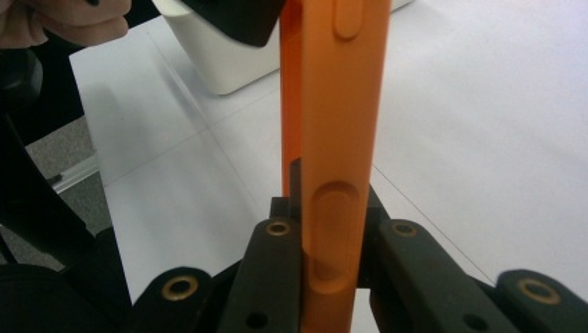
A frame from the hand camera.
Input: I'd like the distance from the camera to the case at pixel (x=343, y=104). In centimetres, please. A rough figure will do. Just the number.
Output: 5
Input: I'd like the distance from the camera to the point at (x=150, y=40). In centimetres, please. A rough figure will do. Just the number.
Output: 39
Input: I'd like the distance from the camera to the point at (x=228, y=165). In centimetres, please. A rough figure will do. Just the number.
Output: 26
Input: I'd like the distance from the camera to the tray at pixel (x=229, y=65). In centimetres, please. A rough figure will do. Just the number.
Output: 28
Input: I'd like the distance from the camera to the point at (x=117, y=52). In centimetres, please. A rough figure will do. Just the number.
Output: 39
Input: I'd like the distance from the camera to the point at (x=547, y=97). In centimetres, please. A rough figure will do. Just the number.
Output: 24
